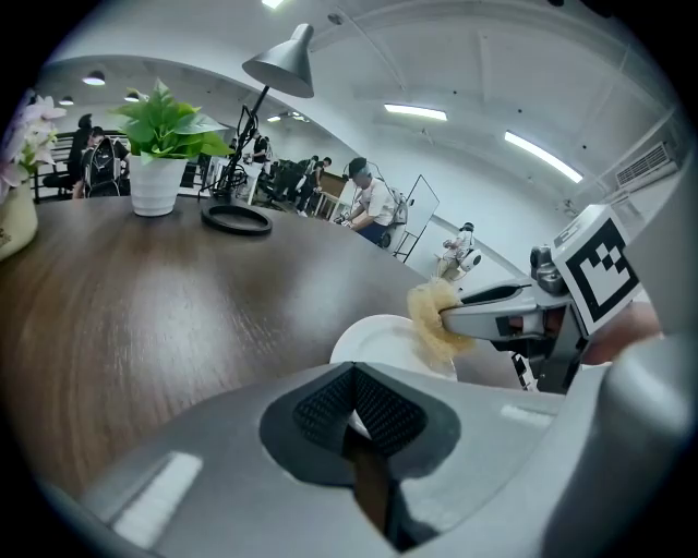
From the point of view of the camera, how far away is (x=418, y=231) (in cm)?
294.6

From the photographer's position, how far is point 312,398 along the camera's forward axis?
0.065 m

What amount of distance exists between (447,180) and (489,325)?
12.771 feet

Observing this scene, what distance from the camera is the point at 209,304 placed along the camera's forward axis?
0.386 feet

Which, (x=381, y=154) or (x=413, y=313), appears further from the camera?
(x=381, y=154)

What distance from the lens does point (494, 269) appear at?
254.3 centimetres

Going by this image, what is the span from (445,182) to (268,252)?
3872 millimetres

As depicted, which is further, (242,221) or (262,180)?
(262,180)

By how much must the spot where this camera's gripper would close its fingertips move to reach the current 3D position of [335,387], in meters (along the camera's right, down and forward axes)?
(-0.017, 0.007, -0.027)

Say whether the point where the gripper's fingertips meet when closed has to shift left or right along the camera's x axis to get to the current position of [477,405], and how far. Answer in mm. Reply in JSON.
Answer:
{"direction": "right", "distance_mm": 41}

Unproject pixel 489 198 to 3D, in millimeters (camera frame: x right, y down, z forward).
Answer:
(2644, -1574, 2403)

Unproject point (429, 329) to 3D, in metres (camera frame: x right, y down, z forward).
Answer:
(0.085, 0.053, 0.164)

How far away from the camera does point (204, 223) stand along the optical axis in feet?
0.707

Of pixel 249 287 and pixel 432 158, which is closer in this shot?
pixel 249 287

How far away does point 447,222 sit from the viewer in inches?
115.65

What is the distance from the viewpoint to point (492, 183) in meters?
2.303

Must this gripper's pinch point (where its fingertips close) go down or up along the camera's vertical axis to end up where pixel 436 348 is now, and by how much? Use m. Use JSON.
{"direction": "down", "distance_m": 0.022}

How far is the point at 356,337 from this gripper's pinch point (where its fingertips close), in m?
0.044

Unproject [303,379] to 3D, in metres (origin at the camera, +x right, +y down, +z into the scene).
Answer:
(-0.025, 0.053, 0.079)

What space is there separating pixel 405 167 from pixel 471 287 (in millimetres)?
3011

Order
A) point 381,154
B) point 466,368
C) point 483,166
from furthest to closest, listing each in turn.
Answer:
1. point 381,154
2. point 483,166
3. point 466,368

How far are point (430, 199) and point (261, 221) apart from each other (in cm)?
307.0

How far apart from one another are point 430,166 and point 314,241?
12.933 ft

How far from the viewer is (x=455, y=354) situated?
163mm

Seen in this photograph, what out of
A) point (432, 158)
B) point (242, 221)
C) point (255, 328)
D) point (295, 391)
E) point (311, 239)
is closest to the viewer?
point (295, 391)

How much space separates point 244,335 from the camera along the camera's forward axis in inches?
4.52

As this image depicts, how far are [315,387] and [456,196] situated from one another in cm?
384.6
